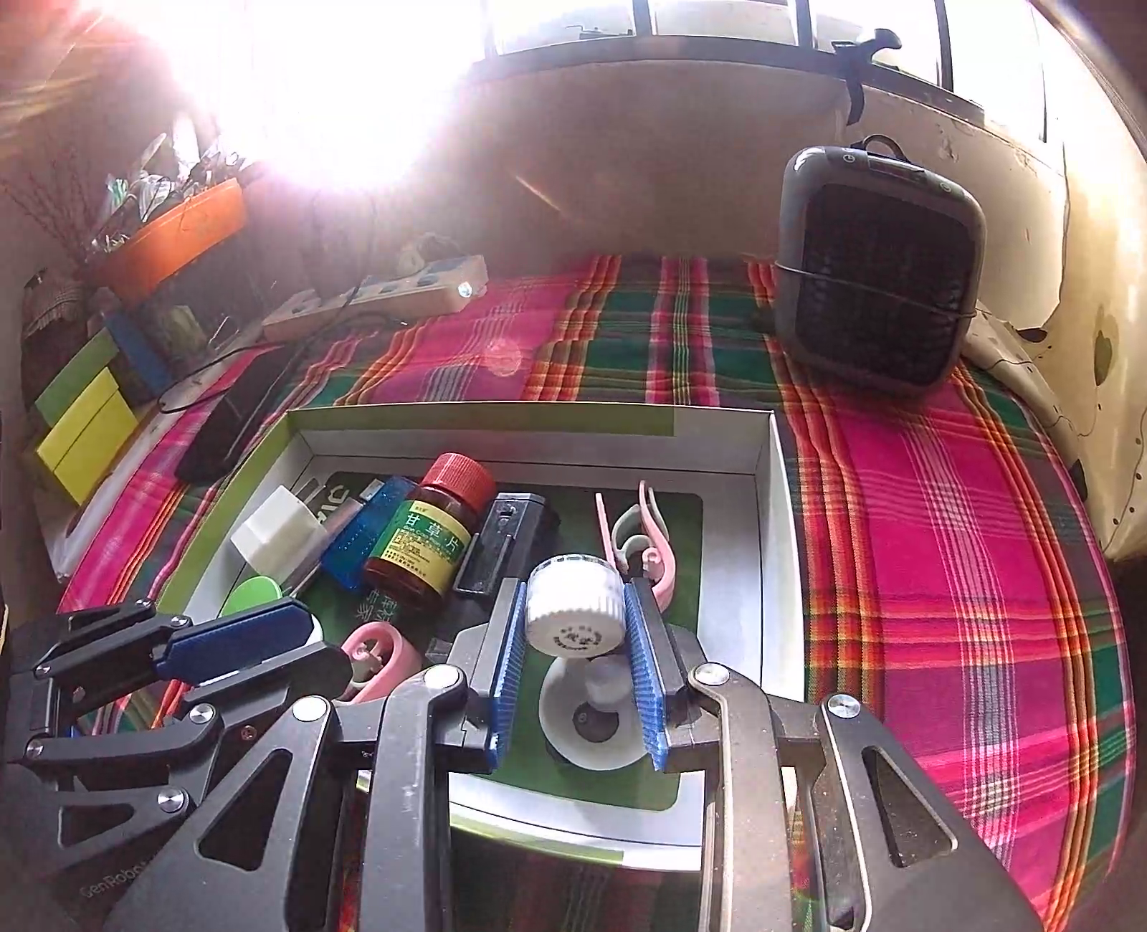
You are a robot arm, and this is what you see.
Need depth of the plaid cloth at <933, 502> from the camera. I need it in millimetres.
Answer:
156 mm.
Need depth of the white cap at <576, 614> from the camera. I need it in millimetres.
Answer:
104 mm.
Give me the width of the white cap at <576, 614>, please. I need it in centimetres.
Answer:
2.5 cm.
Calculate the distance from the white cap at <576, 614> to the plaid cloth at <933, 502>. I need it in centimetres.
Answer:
17.9 cm.
